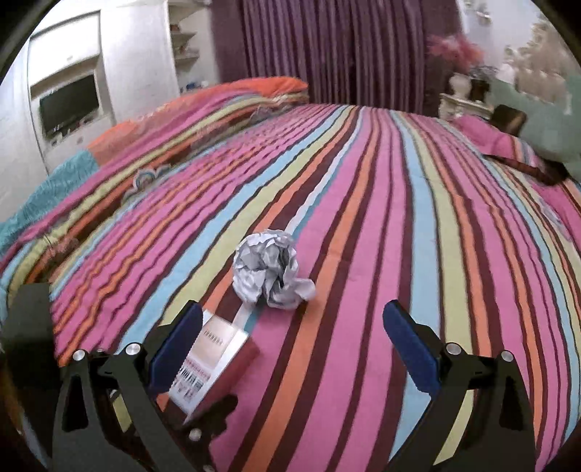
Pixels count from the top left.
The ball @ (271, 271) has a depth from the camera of 190 mm.
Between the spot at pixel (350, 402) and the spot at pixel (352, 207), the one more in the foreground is the spot at pixel (350, 402).
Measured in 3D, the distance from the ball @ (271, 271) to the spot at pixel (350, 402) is 129 mm.
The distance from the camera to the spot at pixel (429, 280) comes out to 202 mm.
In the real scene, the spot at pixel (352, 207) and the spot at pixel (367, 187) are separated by 67 mm, point to point.
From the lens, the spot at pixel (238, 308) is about 203 mm away.
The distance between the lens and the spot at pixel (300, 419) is 124 mm.
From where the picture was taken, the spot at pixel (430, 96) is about 1607 mm away.
